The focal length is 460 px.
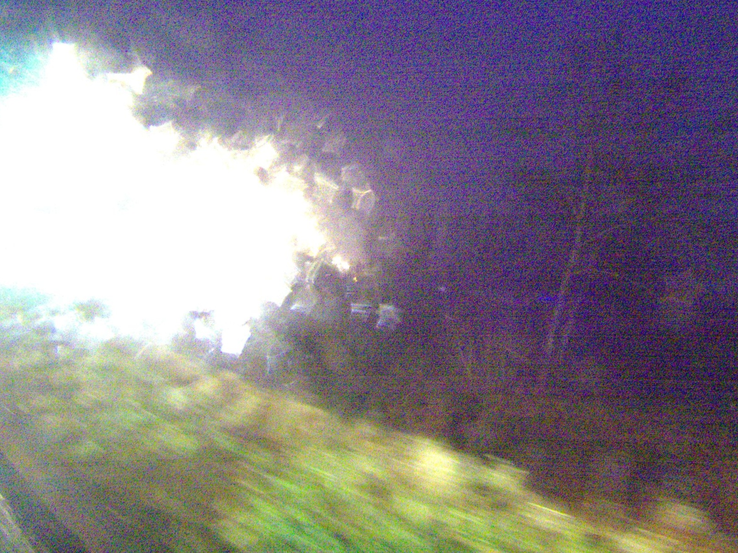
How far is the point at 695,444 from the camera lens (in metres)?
18.2

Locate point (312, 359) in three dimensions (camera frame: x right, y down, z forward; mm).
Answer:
(-2899, 4072, 23062)

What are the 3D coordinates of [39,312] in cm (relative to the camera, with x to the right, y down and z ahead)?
(-652, 68, 901)

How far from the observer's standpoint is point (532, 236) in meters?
37.8

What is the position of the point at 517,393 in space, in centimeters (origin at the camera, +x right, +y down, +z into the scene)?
(732, 555, 2229)

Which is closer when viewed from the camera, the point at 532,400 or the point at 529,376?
the point at 532,400

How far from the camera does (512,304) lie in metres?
22.3

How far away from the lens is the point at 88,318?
1035 cm

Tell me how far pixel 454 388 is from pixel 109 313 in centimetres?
1585

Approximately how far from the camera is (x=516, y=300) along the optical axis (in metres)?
21.7

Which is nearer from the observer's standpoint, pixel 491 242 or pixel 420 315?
pixel 420 315

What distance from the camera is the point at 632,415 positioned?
19.5 m

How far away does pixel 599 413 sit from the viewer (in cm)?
1966

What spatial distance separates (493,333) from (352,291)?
1010cm

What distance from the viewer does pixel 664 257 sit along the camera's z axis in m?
23.8

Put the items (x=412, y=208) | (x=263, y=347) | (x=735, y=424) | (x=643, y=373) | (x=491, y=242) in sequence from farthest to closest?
(x=412, y=208) → (x=491, y=242) → (x=643, y=373) → (x=735, y=424) → (x=263, y=347)

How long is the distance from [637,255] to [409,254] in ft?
171

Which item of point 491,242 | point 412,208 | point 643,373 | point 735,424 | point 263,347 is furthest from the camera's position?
point 412,208

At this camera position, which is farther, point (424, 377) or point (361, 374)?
point (424, 377)

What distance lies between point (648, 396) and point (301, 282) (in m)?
21.7

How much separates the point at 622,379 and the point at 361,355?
48.3 ft

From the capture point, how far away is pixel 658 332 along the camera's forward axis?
19222mm

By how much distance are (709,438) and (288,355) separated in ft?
58.4
